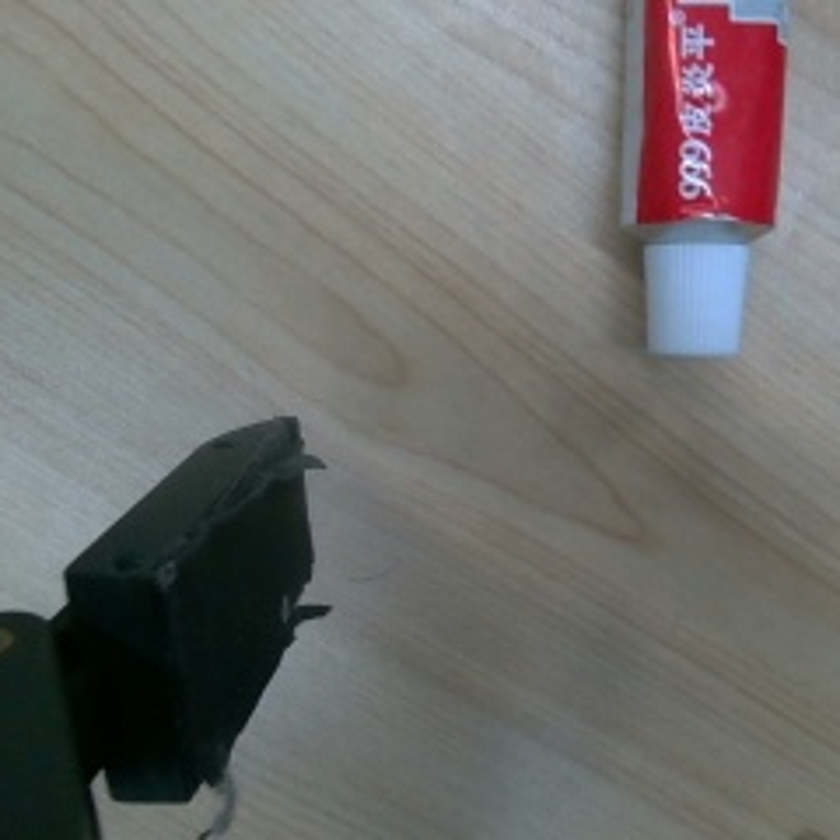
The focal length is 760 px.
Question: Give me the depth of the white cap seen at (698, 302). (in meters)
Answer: 0.104 m

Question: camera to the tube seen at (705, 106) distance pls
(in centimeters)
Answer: 9.8 cm

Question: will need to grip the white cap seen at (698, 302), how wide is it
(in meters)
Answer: 0.013 m

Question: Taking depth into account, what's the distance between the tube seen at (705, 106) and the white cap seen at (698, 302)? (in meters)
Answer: 0.025 m

